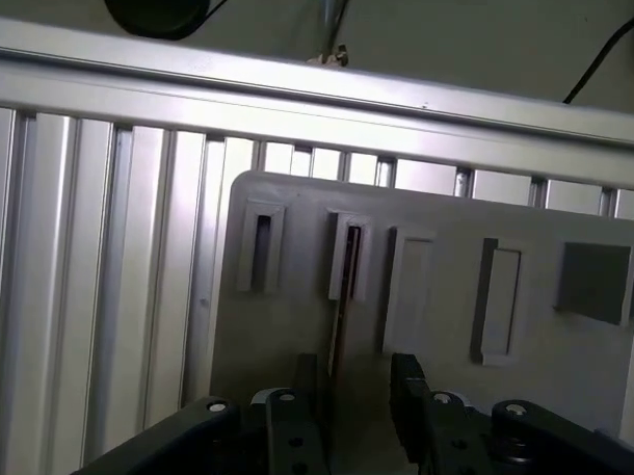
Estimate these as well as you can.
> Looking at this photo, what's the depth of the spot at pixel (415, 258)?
about 184 mm
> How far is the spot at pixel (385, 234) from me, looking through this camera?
about 185 mm
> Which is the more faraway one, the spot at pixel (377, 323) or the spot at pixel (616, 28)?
the spot at pixel (616, 28)
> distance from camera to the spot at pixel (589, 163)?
about 207 mm
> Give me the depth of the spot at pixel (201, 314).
about 188 mm
